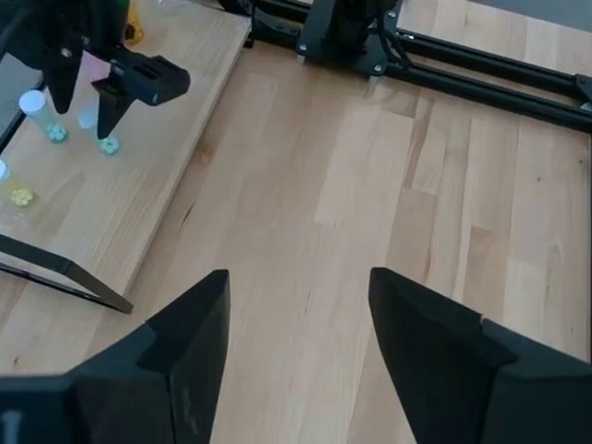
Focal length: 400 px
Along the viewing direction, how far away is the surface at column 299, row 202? That's 0.494 metres.
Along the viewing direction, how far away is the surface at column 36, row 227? That's 0.399 metres.
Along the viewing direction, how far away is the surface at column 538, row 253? That's 0.505 metres.
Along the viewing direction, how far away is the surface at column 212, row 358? That's 0.082 metres.
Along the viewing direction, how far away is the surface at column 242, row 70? That's 0.558 metres.
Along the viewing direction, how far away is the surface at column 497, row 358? That's 0.065 metres.
